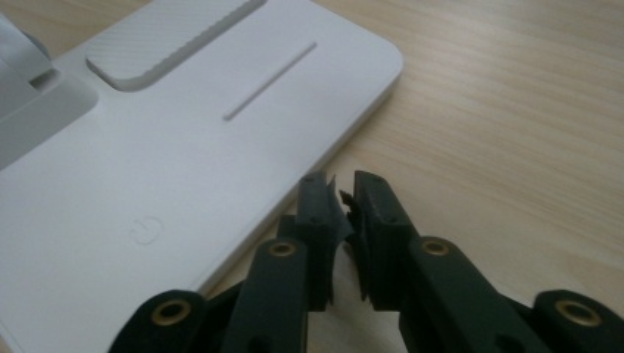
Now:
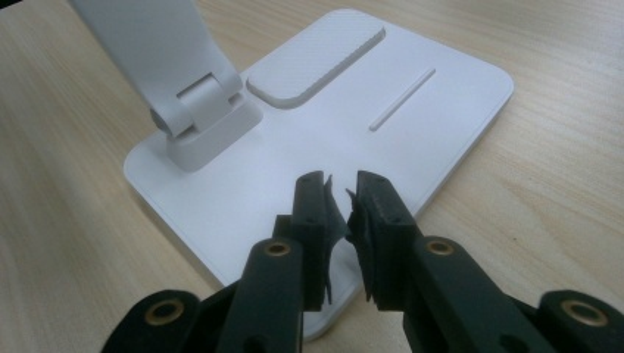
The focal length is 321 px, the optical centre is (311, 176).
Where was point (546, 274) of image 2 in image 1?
hidden
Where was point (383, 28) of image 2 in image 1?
out of view
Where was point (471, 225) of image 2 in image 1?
hidden
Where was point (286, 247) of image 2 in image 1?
on the gripper
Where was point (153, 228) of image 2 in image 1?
out of view
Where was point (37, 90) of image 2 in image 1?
out of view
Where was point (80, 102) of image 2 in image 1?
out of view
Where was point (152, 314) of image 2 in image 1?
on the gripper
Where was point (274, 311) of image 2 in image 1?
on the gripper
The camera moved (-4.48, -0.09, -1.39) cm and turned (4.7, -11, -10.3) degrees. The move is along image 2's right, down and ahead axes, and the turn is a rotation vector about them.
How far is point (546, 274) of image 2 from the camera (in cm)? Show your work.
Match in image 1: hidden, so can't triangulate
Depth by eye ≈ 11.9 cm
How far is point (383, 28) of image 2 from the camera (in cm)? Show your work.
Match in image 1: out of view, so can't triangulate
Depth by eye ≈ 18.8 cm
